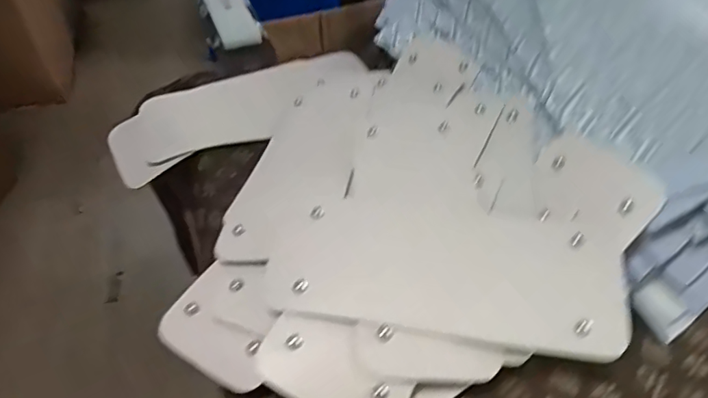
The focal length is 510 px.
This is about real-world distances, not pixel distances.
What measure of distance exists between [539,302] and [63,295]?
1.512 metres

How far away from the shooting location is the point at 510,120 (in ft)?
1.810

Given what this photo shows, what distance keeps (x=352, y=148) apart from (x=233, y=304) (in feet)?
0.680

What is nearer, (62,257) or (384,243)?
(384,243)

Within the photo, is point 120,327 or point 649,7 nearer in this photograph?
point 649,7

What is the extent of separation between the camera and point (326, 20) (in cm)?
138.4

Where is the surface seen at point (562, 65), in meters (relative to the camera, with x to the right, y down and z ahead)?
(0.225, -0.144, 0.550)

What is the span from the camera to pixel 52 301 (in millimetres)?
1514

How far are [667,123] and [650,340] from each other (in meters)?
0.198

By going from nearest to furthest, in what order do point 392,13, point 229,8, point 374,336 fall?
point 374,336 → point 392,13 → point 229,8

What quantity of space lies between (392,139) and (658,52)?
293 millimetres

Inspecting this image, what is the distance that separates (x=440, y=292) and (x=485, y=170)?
0.492ft

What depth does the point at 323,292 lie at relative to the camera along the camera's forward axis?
1.399 ft

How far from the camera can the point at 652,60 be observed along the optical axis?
0.528 m

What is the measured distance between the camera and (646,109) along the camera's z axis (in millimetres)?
484

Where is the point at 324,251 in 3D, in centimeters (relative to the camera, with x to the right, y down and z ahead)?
(-2.6, 4.6, 44.8)

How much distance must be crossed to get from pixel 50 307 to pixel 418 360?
4.825ft

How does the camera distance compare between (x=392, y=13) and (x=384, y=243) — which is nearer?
(x=384, y=243)

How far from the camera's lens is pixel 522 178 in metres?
0.508

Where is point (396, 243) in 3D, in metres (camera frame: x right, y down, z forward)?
(0.038, 0.040, 0.460)

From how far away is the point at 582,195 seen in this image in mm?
473

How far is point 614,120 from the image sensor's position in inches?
19.23

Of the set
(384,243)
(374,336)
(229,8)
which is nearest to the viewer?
(374,336)
